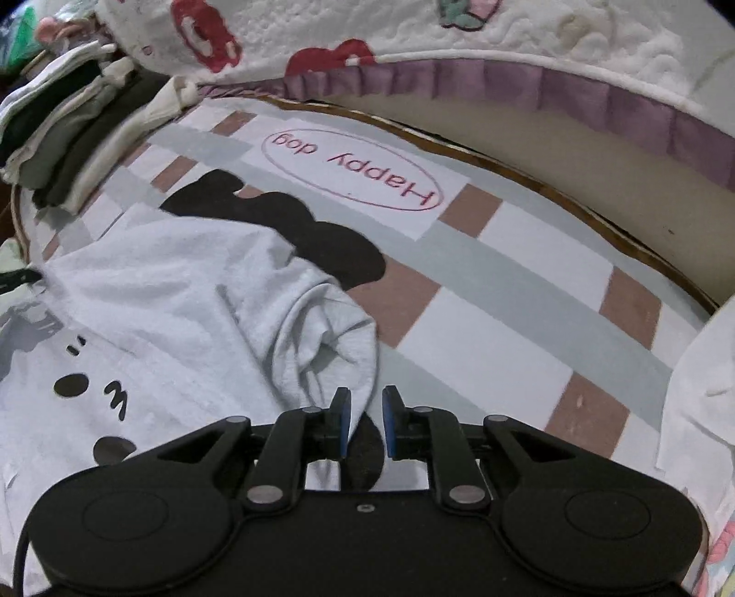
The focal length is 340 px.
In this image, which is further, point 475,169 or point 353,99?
point 353,99

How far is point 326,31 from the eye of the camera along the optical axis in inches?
12.48

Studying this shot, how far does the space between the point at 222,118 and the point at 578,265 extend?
1.937 feet

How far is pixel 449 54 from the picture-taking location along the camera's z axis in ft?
0.855

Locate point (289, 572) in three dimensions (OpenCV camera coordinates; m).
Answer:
(-0.011, 0.037, 0.039)

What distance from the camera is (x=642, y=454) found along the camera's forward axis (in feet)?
0.669

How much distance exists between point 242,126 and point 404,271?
15.38 inches

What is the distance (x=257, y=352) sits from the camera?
251 millimetres

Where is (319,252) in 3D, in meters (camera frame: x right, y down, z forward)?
(-0.047, -0.063, 0.327)

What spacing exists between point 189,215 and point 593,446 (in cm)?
50.4

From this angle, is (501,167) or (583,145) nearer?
(583,145)

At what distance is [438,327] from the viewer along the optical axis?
280 millimetres

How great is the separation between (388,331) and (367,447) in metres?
0.097

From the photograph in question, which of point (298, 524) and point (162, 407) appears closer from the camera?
point (298, 524)

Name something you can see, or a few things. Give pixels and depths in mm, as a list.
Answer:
- purple frill [597,101]: 192 mm

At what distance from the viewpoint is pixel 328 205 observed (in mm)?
354

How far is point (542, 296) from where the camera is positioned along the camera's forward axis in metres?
0.278

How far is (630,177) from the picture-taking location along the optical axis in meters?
0.235
